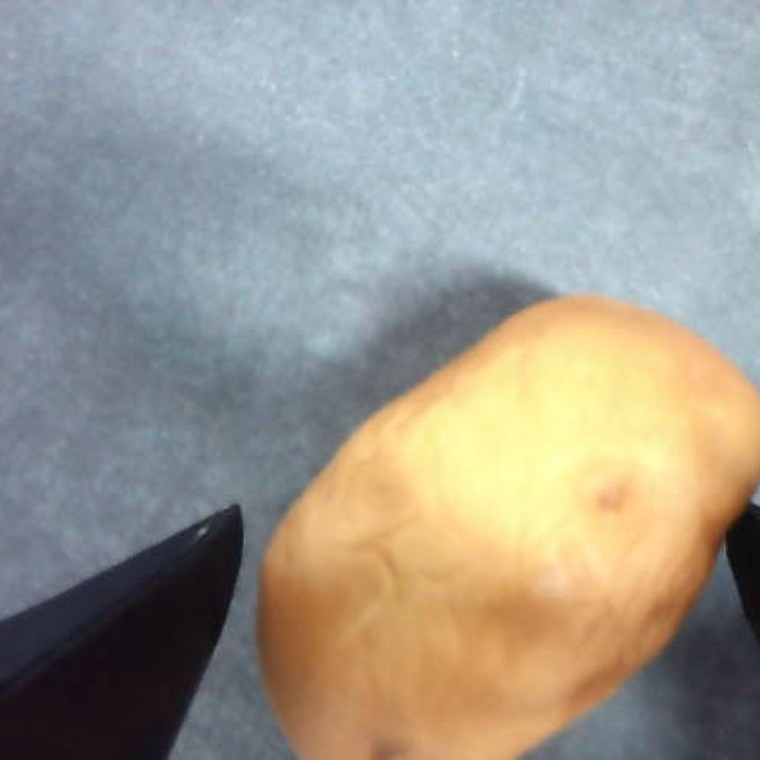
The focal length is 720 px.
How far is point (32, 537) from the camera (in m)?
0.159
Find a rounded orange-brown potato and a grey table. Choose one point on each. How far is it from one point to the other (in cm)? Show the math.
Rounded orange-brown potato: pixel (515, 523), depth ≈ 10.6 cm
Grey table: pixel (285, 190), depth ≈ 16.8 cm
Difference across the image ≈ 8.3 cm
Depth difference = 16.8 − 10.6 = 6.2 cm
Straight-line distance = √(difference across the image² + depth difference²) = √(8.3² + 6.2²) = 10.4 cm
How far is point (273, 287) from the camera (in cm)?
16.5
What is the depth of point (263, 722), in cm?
15.4
